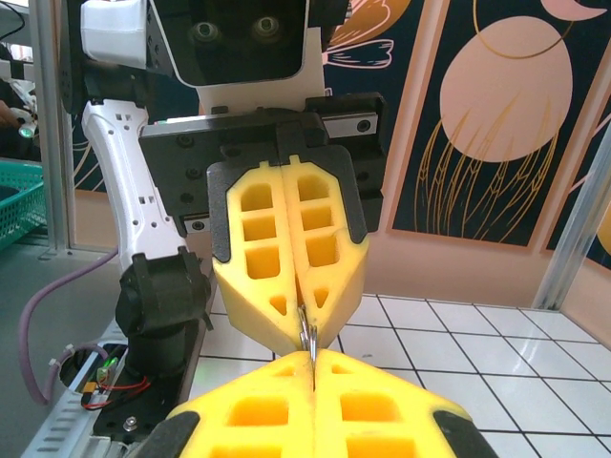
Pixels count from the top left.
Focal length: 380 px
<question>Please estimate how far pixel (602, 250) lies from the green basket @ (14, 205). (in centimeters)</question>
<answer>It comes to 109.6 cm.</answer>
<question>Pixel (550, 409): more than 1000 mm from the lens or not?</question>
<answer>no</answer>
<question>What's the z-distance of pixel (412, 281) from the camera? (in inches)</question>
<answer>31.3 in.</answer>
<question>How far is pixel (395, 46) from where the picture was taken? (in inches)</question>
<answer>About 25.2 in from the camera.</answer>
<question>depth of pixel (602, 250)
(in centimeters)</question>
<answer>Pixel (602, 250) sits about 74.8 cm away.</answer>
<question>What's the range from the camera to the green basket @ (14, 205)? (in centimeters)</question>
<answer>Approximately 62.9 cm.</answer>
